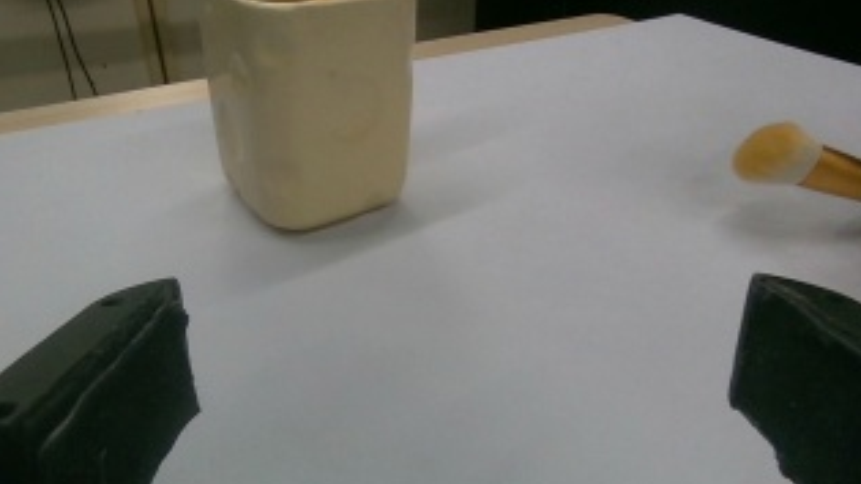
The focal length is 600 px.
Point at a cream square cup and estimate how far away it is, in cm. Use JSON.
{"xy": [307, 58], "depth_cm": 23.8}
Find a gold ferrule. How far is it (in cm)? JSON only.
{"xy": [843, 176], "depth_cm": 29.2}
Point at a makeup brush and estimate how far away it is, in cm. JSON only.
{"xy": [783, 159], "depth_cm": 29.2}
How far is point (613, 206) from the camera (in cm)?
32.9
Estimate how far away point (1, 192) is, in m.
0.313
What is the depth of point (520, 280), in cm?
27.2
